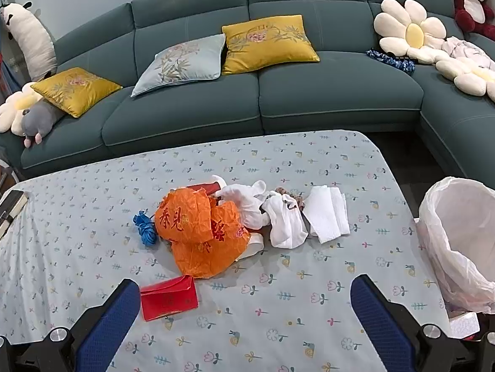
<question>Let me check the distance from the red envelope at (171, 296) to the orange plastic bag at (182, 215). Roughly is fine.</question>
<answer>0.12 m.</answer>
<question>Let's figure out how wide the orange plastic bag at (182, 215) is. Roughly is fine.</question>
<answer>0.08 m.</answer>
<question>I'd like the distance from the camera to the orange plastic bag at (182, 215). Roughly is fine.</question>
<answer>0.36 m.</answer>
